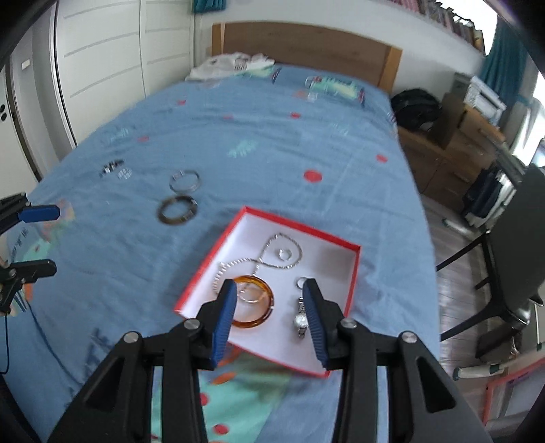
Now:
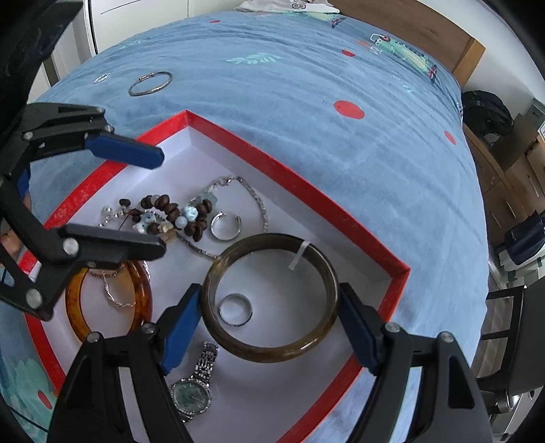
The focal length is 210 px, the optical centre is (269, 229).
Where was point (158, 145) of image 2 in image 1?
[237, 226]
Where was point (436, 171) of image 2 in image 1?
[371, 193]
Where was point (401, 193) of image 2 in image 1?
[351, 216]
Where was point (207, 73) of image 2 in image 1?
[221, 169]
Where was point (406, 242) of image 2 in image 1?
[359, 238]
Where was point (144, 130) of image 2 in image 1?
[214, 218]
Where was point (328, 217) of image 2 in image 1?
[324, 239]
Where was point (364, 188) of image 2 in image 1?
[333, 221]
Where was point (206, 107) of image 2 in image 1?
[241, 198]
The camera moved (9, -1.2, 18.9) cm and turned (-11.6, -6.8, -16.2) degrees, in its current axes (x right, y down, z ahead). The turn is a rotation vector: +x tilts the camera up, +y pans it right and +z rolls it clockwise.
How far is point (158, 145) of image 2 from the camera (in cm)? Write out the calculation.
Match in image 1: (237, 226)
Lens distortion: too large to triangulate
Depth by eye ≈ 14.4 cm
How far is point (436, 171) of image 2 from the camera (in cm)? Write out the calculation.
Match in image 1: (371, 193)
Lens distortion: too large to triangulate
Depth by eye ≈ 21.0 cm
